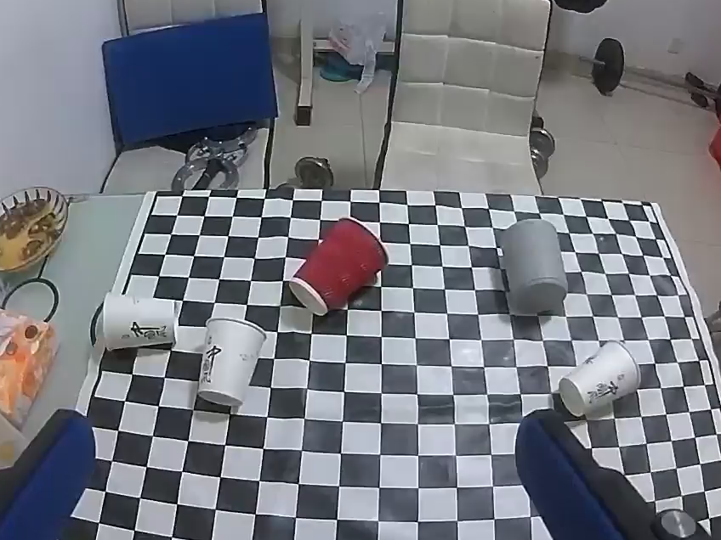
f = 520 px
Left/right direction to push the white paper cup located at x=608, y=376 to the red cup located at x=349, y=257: left.
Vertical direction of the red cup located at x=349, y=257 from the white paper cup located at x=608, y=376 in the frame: up
